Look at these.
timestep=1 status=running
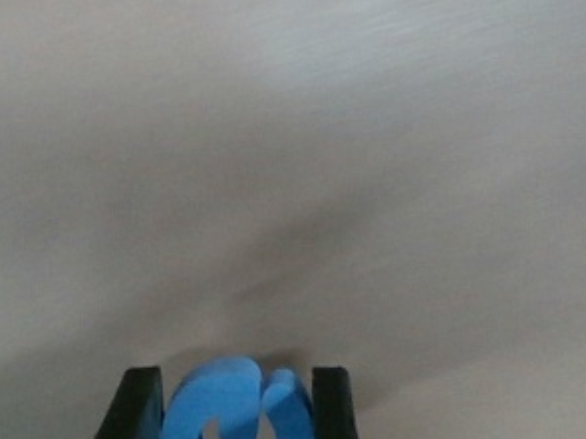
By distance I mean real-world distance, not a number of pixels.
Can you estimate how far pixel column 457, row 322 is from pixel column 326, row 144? 5.1 centimeters
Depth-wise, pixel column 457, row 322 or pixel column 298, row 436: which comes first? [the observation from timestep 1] pixel column 298, row 436
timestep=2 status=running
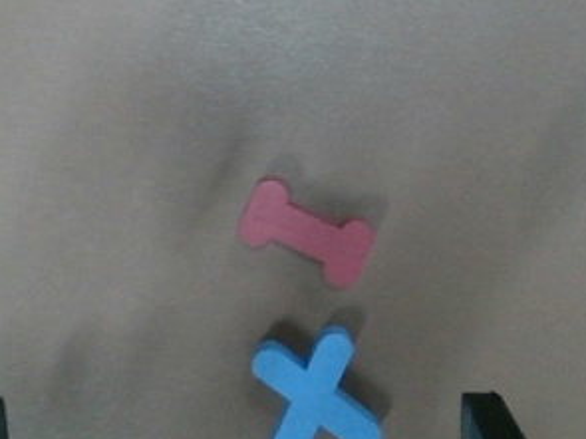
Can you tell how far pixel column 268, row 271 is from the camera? 19.9 centimeters
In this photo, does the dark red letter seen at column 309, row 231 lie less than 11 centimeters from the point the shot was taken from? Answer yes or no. no
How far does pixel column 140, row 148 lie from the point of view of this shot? 19.4 centimeters
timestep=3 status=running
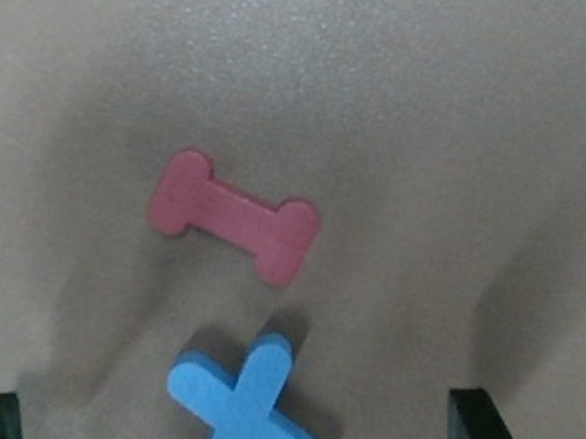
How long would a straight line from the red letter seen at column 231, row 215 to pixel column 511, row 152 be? 5.8 centimeters
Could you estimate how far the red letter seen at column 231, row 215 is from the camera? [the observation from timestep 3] 15.1 centimeters
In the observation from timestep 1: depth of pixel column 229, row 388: 15.0 centimeters
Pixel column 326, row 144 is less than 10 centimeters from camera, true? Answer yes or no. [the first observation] no
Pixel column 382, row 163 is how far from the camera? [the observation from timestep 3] 15.7 centimeters
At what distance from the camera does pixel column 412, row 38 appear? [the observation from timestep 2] 18.9 centimeters
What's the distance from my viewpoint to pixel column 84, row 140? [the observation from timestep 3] 15.6 centimeters
